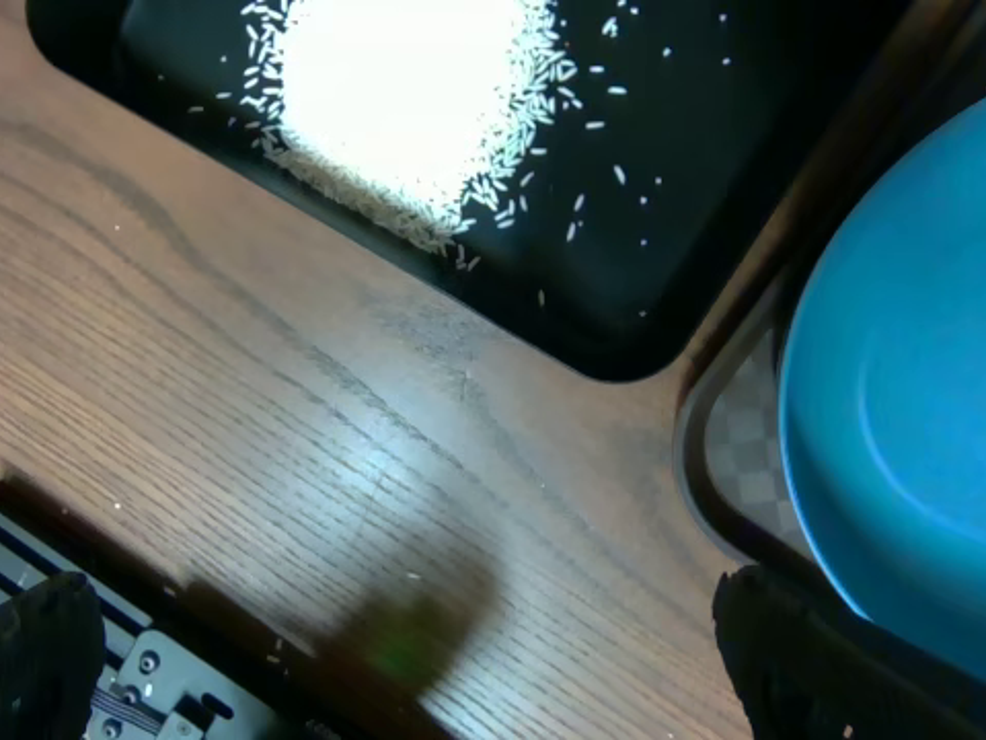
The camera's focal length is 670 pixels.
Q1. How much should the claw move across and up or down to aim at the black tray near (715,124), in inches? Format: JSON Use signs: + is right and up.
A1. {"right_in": 4.5, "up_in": 1.8}

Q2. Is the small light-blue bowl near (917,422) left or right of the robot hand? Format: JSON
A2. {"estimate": "right"}

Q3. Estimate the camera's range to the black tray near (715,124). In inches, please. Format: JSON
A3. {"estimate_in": 9.5}

